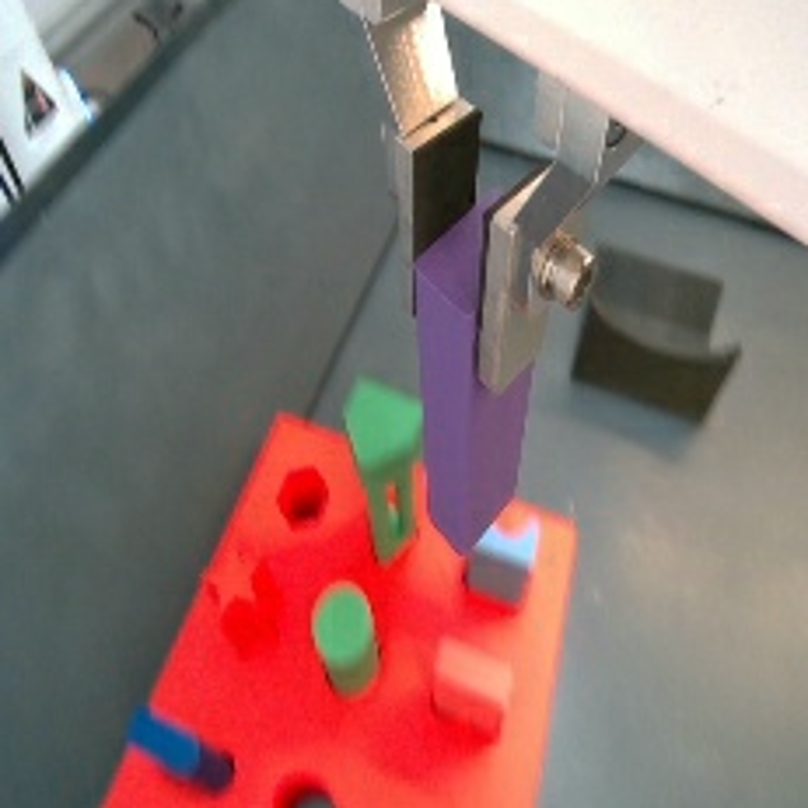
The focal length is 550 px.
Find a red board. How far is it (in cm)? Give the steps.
Location: (243, 669)
Edge pixels: (181, 633), (541, 768)
Span in the image = √((541 − 181)² + (768 − 633)²) = 384 px
Physical span ≈ 23.0 cm
Distance = focal length × physical span / span in the image = 550 × 23.0 / 384 = 32.9 cm
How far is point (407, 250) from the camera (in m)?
0.146
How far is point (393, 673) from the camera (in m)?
0.339
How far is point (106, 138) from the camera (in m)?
0.381
